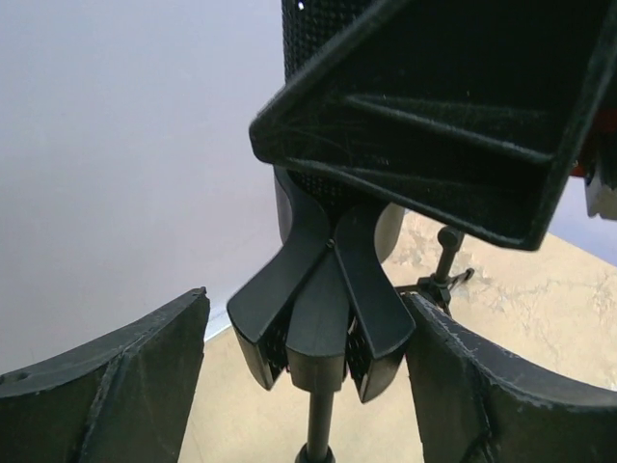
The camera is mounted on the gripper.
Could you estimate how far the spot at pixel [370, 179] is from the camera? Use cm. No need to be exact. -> approximately 11 cm
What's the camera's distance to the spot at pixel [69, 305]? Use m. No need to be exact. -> approximately 0.36 m
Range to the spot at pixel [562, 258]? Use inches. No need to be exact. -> approximately 24 in
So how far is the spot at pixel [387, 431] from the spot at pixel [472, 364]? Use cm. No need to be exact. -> approximately 35 cm
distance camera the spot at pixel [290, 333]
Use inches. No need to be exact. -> approximately 4 in
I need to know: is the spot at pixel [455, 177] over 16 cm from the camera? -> no
